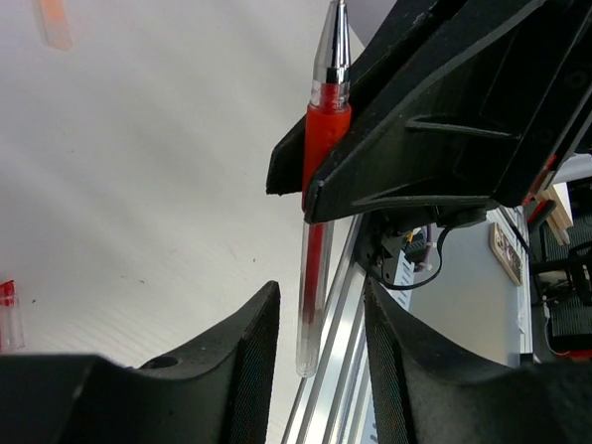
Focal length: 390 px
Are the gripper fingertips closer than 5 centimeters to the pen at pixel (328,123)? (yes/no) no
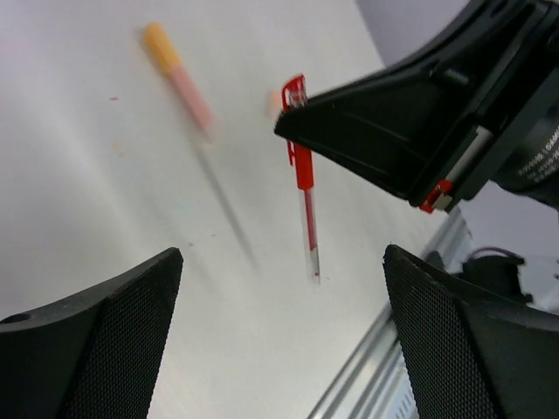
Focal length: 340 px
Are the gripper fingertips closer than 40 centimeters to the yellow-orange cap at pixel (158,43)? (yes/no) yes
